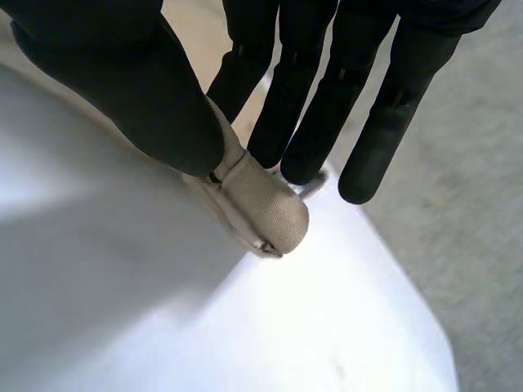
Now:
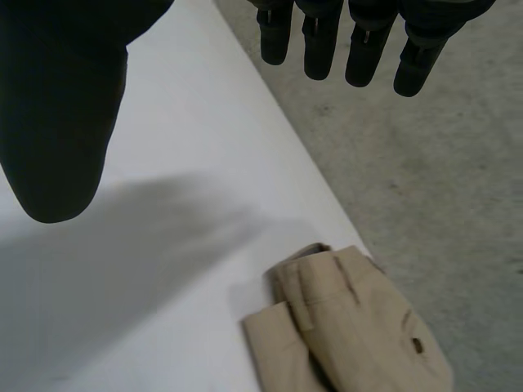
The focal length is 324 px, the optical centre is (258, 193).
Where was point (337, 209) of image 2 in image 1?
[369, 232]
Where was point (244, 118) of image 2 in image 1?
hidden
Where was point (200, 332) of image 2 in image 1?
out of view
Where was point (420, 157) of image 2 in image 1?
[455, 173]
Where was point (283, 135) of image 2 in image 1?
hidden
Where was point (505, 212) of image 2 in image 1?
out of view
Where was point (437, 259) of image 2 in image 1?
[480, 278]
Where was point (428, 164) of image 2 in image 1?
[465, 180]
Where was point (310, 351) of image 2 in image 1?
out of view
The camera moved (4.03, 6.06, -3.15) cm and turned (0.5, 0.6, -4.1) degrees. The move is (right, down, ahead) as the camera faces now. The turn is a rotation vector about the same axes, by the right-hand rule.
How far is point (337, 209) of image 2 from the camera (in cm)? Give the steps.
In image 1: (369, 232)
Lens distortion: small
Without the rotation = (369, 232) rotated by (-0.5, -0.6, 4.1) degrees = (362, 242)
Shift in y = 242 - 209 = 33 px
Pixels from centre = 242 - 193 = 49 px
Depth = (focal length * move down - pixels from centre * move ahead) / shift = (324 * 6.06 - 49 * (-3.15)) / 33 = (1963.44 - (-154.35)) / 33 = 2117.79 / 33 = 64.2 cm
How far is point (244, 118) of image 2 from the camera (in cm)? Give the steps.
In image 1: hidden, so can't triangulate
Depth by eye ~ 48.6 cm
